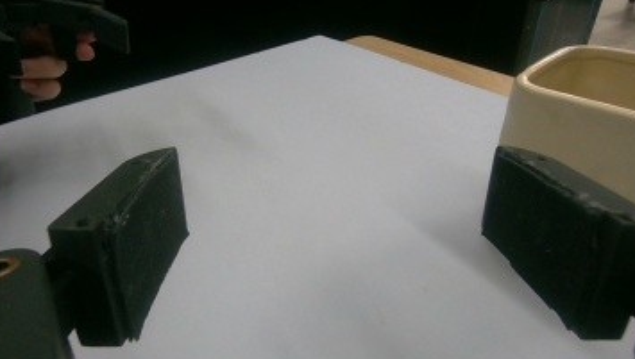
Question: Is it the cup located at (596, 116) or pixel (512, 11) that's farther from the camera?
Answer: pixel (512, 11)

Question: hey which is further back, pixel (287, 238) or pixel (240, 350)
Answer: pixel (287, 238)

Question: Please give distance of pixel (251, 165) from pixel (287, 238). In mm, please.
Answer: approximately 106 mm

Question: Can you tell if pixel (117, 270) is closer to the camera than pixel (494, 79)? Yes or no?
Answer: yes

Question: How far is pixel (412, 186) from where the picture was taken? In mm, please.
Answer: approximately 318 mm

